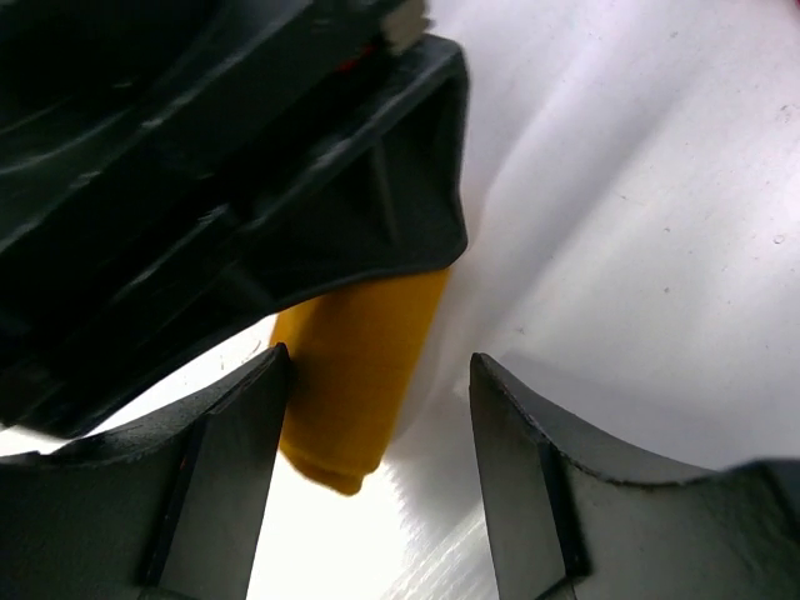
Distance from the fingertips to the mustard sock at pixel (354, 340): 1.2 centimeters.
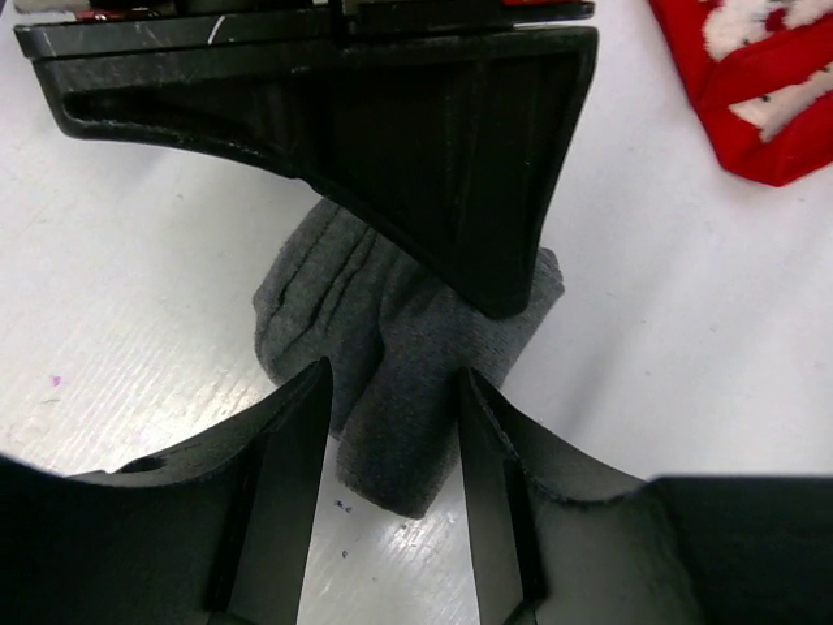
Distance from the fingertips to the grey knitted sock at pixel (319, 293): 3.4 centimeters.
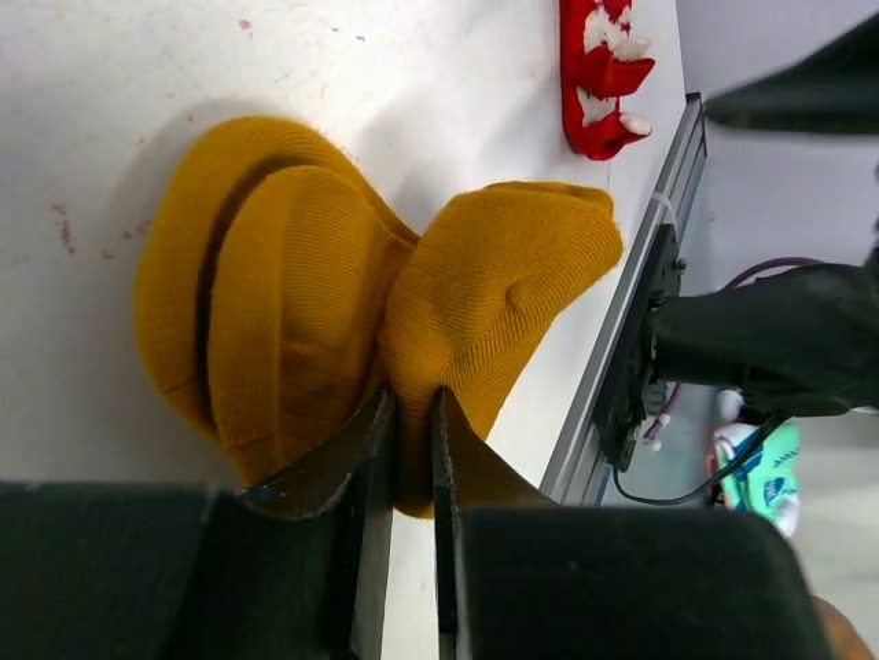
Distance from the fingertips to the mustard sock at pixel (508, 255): 4.8 centimeters.
